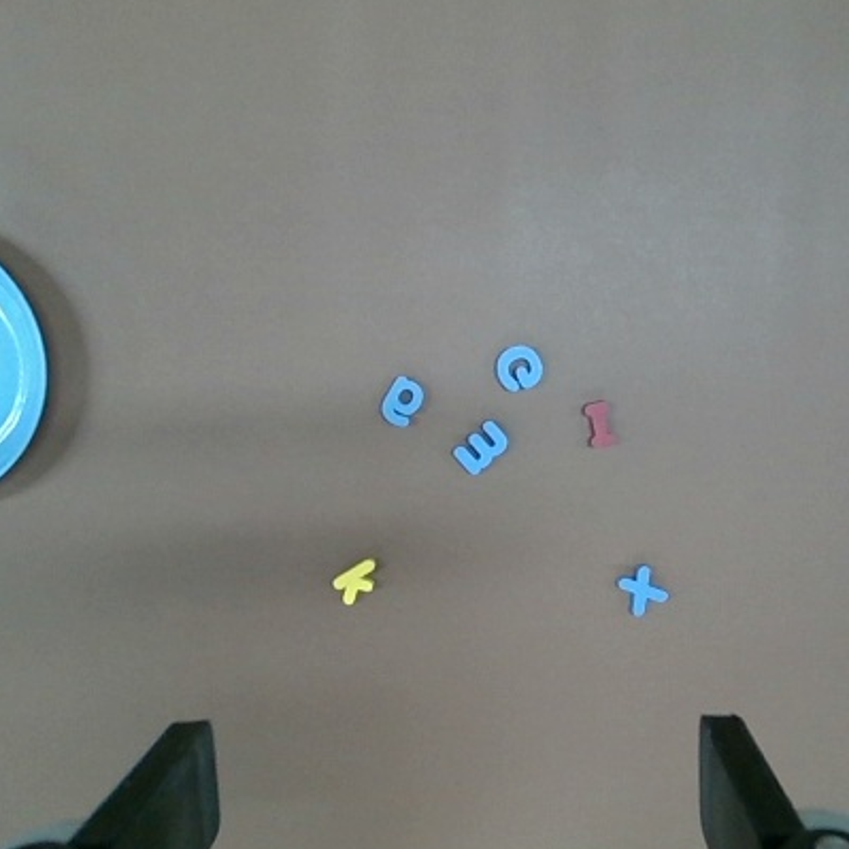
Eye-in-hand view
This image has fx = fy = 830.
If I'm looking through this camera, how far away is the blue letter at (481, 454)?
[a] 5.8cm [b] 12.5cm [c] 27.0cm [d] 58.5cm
[d]
